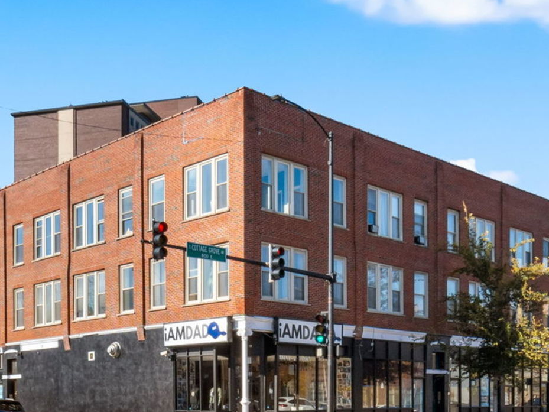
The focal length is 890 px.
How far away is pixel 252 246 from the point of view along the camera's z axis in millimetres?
32115

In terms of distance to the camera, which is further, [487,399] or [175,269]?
[487,399]

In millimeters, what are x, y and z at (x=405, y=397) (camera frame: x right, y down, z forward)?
(5719, 8343, 38838)

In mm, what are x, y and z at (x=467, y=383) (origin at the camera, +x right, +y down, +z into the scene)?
(9305, 8539, 43043)

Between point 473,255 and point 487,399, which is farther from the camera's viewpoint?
point 487,399

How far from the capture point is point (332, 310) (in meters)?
29.7

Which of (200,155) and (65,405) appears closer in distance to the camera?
(200,155)

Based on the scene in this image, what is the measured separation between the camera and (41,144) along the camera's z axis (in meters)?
60.4

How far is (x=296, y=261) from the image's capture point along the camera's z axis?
113 ft

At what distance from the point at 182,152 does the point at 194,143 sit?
0.77 m

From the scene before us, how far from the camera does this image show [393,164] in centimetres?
3986

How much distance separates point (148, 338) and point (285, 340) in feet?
22.2

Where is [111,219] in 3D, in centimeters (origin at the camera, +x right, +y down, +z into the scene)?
(-720, 60, 3931)

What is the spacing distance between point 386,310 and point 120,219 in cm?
1219

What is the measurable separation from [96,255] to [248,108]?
12.0m

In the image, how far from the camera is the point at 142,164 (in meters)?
37.5

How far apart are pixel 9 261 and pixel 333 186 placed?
69.0ft

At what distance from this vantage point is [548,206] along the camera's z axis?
51.7 m

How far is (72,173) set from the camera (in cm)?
4241

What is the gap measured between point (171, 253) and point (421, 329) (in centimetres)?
1242

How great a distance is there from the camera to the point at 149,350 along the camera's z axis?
3611cm
